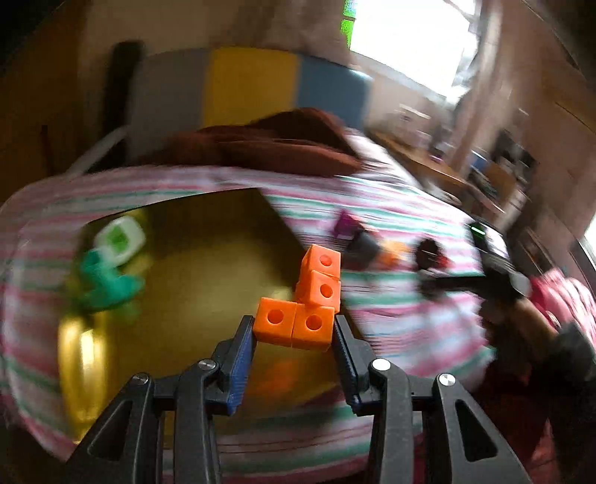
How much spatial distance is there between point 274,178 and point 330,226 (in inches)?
6.93

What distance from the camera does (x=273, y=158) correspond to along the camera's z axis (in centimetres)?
46.9

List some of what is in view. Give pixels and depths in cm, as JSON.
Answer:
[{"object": "gold-lined box", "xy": [209, 268], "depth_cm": 27.5}, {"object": "green toy", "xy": [108, 287], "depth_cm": 19.0}]

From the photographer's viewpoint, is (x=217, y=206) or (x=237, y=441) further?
(x=217, y=206)

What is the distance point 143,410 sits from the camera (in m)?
0.05

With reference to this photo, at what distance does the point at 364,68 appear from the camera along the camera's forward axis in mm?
948

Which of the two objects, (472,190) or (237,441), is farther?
(472,190)

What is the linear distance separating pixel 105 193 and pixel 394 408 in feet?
1.75

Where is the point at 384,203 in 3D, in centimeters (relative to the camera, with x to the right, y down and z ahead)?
(22.2, -13.7, 51.5)

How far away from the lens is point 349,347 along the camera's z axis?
8.7cm

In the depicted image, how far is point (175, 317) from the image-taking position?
22.2 cm

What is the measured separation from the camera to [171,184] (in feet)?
1.26

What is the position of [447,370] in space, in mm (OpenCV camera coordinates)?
(212, 151, 235)

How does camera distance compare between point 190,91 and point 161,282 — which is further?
point 190,91

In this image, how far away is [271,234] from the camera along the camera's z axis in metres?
0.33

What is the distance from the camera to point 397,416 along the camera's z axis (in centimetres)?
4.9

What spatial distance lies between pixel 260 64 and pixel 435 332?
1.07 m

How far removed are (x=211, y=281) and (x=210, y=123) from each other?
33.25 inches
